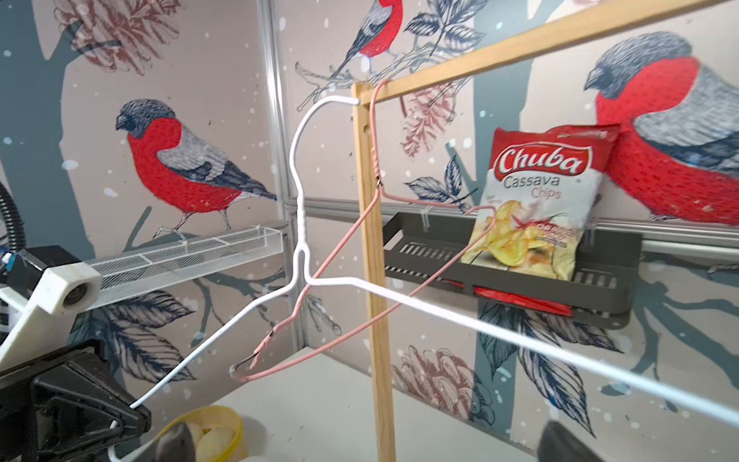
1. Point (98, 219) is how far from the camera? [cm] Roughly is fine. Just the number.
68
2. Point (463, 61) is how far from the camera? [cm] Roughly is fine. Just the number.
25
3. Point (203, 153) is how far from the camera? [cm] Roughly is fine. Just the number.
83
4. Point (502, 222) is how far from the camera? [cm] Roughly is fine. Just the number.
55
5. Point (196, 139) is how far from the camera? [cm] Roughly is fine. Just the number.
81
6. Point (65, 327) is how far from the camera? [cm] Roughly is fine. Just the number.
27
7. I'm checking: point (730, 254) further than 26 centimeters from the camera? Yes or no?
yes
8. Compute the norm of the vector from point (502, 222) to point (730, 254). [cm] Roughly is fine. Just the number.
26
